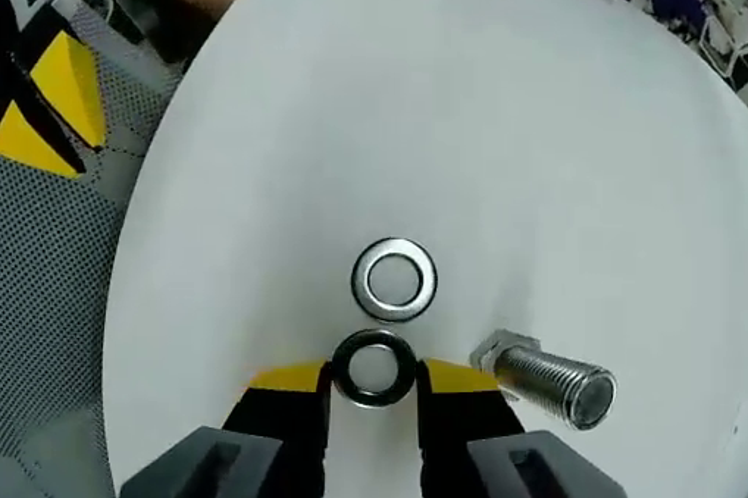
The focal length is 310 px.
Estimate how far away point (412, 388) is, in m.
0.120
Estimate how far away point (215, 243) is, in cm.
13.8
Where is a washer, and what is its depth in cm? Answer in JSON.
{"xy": [388, 312], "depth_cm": 12.8}
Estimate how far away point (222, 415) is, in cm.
11.8
